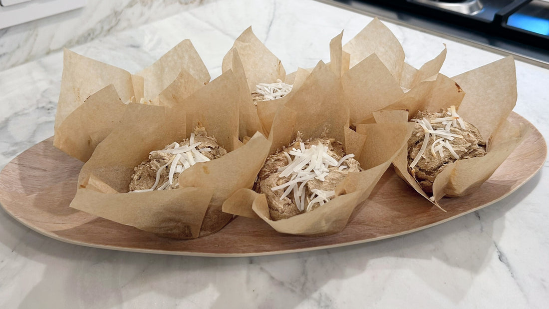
Operator: Is the nutty muffin batter at (310, 185) more distant from the camera than 20 centimeters? Reply YES or NO.
Robot: YES
Operator: Is the spot at pixel (308, 158) more distant from the camera than 40 centimeters? Reply YES or NO.
Robot: YES
Operator: Is the brown parchment liner at (192, 181) more distant from the camera than 30 centimeters? Reply YES or NO.
Robot: YES
Operator: Is the spot at pixel (180, 207) more distant from the camera than 100 centimeters? Reply YES or NO.
Robot: NO
Operator: Is the spot at pixel (288, 109) more distant from the camera than 30 centimeters? Reply YES or NO.
Robot: YES
